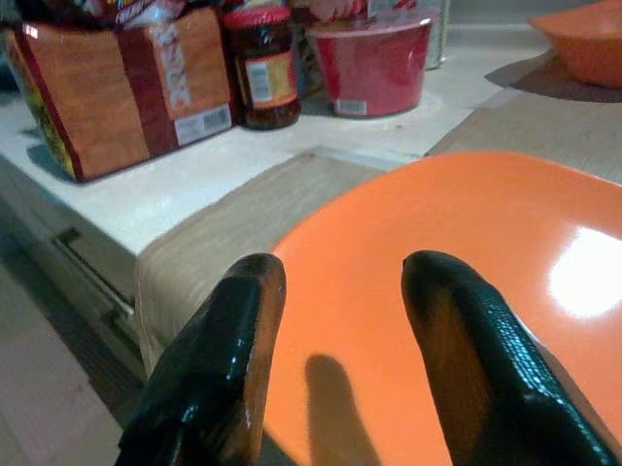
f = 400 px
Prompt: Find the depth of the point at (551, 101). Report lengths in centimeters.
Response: I'd say 38.4 cm.

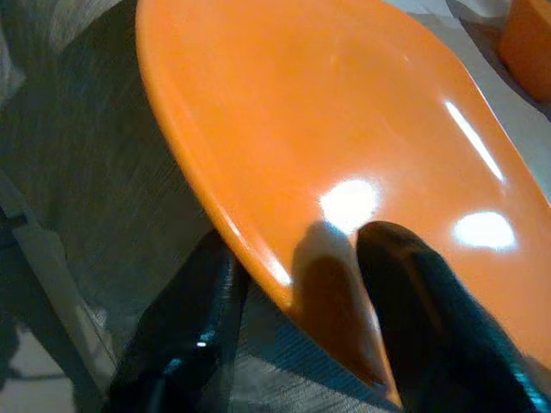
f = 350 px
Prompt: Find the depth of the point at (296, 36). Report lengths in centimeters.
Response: I'd say 14.8 cm.

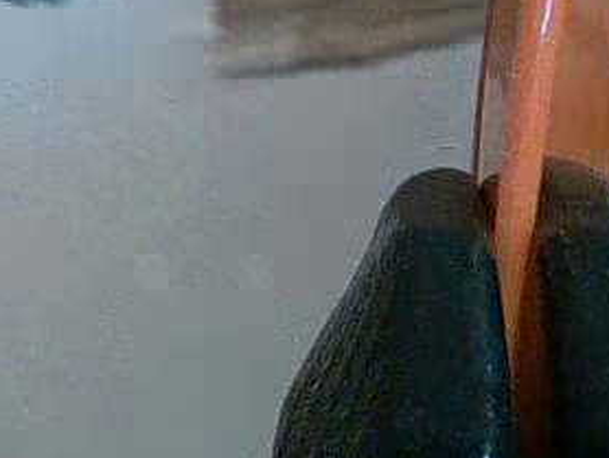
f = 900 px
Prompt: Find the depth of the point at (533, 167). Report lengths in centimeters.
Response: I'd say 7.7 cm.

